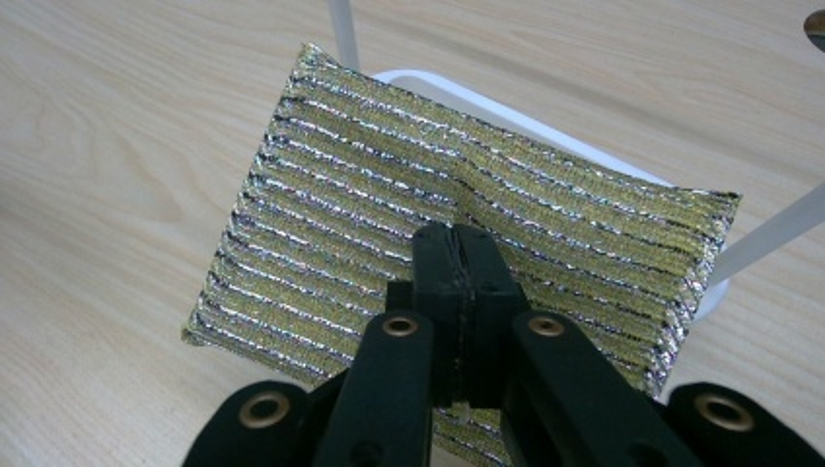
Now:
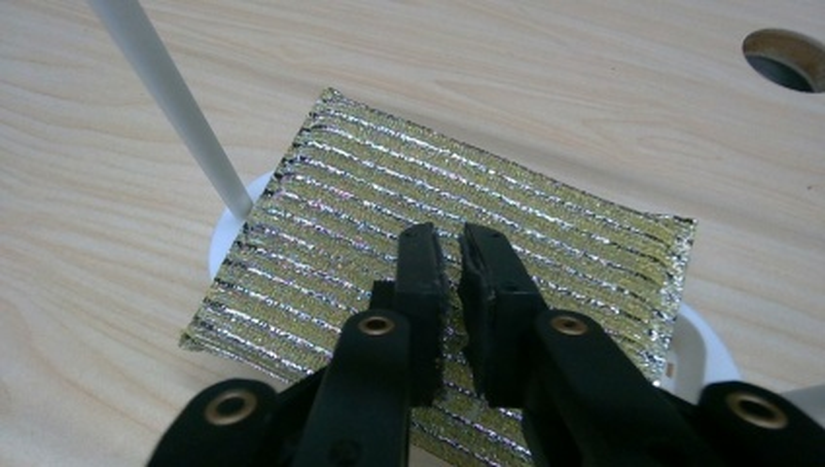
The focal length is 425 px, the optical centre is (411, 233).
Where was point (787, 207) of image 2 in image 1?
[814, 157]
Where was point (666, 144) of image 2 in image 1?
[708, 97]
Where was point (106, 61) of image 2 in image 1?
out of view
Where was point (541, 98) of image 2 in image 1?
[601, 52]
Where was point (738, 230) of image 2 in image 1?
[761, 170]
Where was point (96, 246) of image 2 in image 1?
[240, 123]
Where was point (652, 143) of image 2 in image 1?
[696, 95]
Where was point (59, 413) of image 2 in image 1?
[212, 224]
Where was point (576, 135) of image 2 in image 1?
[628, 83]
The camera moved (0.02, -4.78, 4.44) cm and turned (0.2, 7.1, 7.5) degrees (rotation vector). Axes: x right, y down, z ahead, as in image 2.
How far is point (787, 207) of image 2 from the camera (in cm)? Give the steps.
In image 1: (814, 157)
Lens distortion: small
Without the rotation = (814, 157) rotated by (-0.2, -7.1, -7.5) degrees = (713, 122)
Disparity in y = 122 - 207 = -85 px
Pixels from centre = 122 - 233 = -111 px
Depth = (focal length × move down - pixels from centre × move ahead) / disparity = (425 × (-4.78) - (-111) × 4.44) / (-85) = (-2031.5 - (-492.84)) / (-85) = -1538.66 / (-85) = 18.1 cm
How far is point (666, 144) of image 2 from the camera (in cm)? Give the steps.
In image 1: (708, 97)
Lens distortion: small
Without the rotation = (708, 97) rotated by (-0.2, -7.1, -7.5) degrees = (617, 77)
Disparity in y = 77 - 144 = -67 px
Pixels from centre = 77 - 233 = -156 px
Depth = (focal length × move down - pixels from centre × move ahead) / disparity = (425 × (-4.78) - (-156) × 4.44) / (-67) = (-2031.5 - (-692.64)) / (-67) = -1338.86 / (-67) = 20.0 cm
